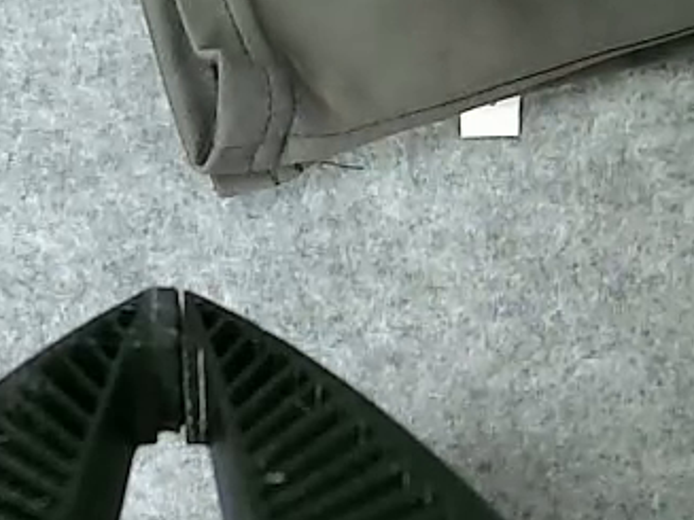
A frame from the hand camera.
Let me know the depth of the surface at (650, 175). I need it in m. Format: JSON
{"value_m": 0.236}

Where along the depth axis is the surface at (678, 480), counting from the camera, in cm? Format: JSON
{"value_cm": 25.5}

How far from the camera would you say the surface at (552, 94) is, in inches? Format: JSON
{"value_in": 9.0}

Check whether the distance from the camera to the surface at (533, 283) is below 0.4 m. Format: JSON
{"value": true}

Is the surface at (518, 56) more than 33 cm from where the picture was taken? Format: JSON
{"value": false}

